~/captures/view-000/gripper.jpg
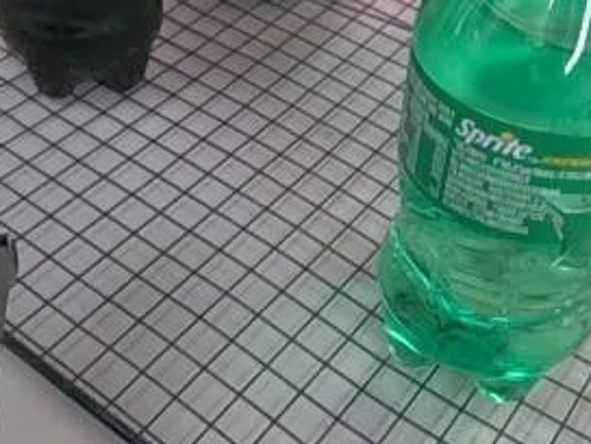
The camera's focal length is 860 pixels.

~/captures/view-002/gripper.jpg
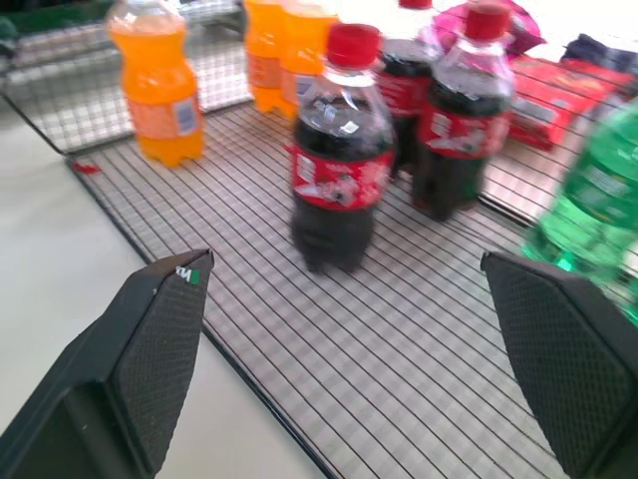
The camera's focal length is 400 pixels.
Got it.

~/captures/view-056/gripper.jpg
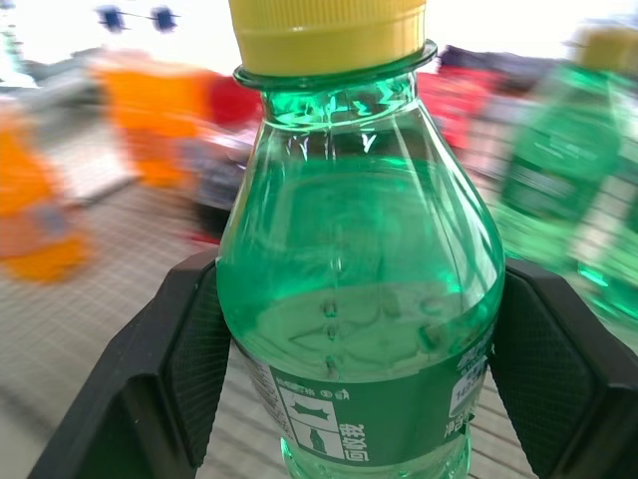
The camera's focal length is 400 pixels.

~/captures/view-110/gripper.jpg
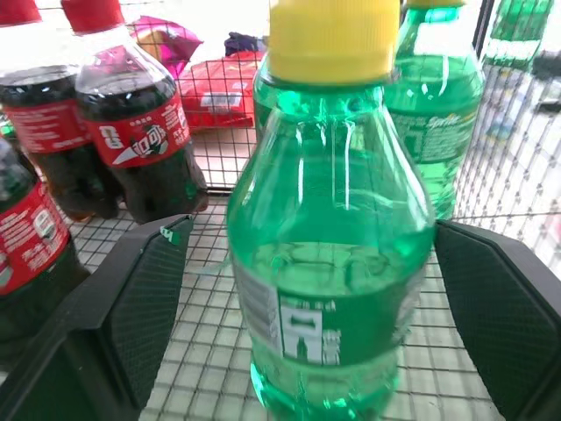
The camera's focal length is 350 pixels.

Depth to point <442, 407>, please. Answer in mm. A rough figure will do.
About 159 mm
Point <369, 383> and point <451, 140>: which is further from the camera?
Point <451, 140>
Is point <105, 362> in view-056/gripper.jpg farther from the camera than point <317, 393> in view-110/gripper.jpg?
No
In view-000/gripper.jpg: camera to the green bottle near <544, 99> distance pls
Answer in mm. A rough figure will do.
About 172 mm
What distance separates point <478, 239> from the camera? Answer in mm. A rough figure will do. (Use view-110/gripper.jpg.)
About 78 mm
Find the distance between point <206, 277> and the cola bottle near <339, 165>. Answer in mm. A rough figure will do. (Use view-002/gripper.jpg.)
About 141 mm
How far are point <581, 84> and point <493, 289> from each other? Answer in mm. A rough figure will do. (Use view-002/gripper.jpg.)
About 476 mm
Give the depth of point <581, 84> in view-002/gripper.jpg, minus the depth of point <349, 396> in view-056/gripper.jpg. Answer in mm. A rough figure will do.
377 mm
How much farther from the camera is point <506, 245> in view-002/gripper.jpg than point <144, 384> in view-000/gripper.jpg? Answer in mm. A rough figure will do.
80 mm
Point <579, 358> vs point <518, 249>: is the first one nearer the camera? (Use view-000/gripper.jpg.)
No
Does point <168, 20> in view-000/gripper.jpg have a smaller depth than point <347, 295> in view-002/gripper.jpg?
No
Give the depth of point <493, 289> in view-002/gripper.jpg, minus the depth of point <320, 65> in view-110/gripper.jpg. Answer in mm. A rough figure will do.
27 mm
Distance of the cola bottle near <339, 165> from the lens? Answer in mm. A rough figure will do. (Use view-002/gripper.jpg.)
About 222 mm
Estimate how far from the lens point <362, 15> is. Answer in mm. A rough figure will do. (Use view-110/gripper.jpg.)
About 63 mm
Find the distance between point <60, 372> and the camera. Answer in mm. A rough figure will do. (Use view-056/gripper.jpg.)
About 238 mm
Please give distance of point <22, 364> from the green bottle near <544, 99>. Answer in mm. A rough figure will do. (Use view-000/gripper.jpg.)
About 159 mm
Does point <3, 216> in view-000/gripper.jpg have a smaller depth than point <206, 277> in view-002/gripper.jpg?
No
